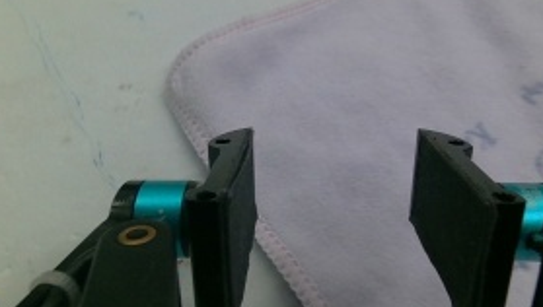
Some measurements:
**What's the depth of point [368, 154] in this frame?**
14 cm

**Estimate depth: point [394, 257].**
13 cm

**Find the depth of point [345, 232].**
13 cm

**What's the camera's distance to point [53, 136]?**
14 cm

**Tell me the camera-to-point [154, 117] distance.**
15 cm

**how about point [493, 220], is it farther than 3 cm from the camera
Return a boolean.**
true

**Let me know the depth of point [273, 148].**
14 cm

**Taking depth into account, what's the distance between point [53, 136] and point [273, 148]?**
7 cm

